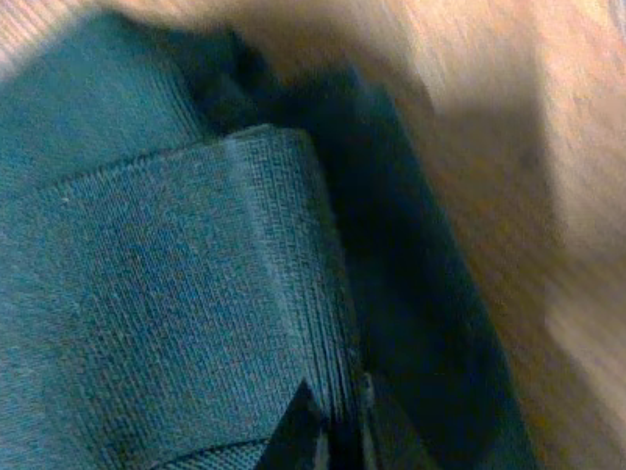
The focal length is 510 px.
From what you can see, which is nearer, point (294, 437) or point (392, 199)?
point (294, 437)

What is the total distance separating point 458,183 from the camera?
0.135m

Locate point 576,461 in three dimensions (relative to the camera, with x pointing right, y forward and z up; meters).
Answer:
(0.069, 0.129, -0.060)

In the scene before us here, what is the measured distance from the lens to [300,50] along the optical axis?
0.479 feet

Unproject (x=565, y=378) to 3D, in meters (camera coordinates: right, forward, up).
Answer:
(0.066, 0.129, -0.038)

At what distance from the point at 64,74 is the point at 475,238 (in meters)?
0.108

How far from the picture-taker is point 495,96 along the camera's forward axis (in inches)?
5.13

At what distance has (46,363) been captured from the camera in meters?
0.109

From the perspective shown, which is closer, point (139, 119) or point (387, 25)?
point (139, 119)

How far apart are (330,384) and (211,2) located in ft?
0.406

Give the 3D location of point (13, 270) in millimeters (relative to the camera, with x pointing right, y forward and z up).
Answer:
(-65, 113, -8)

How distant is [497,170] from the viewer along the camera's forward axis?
131 millimetres

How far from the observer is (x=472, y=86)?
0.132 metres

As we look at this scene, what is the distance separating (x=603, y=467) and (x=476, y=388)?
0.142 feet

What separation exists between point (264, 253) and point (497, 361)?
0.067 metres

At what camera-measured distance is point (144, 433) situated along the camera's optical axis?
0.106 meters

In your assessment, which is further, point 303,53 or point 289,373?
point 303,53

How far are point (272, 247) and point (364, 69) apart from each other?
0.071 meters

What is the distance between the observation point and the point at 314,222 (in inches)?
3.68

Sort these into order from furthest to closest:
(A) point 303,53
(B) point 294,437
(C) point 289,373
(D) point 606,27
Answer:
(A) point 303,53 → (D) point 606,27 → (C) point 289,373 → (B) point 294,437

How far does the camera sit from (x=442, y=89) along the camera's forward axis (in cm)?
13.4

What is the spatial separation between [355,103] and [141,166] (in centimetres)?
5.4

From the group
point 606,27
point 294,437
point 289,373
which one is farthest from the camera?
point 606,27
